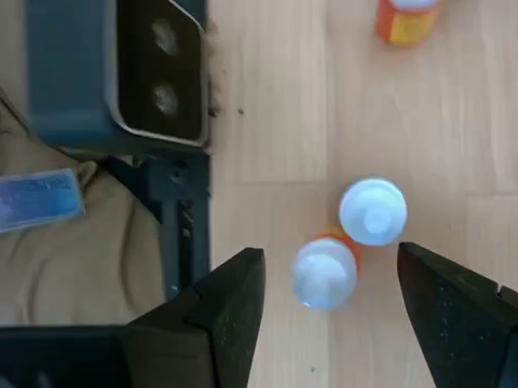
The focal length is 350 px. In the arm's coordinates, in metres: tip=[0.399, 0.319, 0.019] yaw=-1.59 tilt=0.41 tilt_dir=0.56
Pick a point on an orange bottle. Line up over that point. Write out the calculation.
Orange bottle: at (407, 16)
Where the gripper would land: (332, 254)
Gap right in the image: about 0.021 m
Gap up in the image: about 0.069 m
Image right, in the arm's axes = (cos(yaw), sin(yaw)) = (cos(-1.59), sin(-1.59)) = (-0.019, -1.000)
Image up, in the arm's axes = (-sin(yaw), cos(yaw)) = (1.000, -0.019)
Move = gap right * image right + gap up * image up = 0.021 * (-0.019, -1.000) + 0.069 * (1.000, -0.019) = (0.069, -0.022) m
Target = tip + move = (0.399, 0.319) + (0.069, -0.022) = (0.468, 0.297) m
Distance to move = sqrt(0.069^2 + (-0.022)^2) = 0.072 m
Lined up to begin with (within 0.02 m)? 0.072 >= 0.02, so no
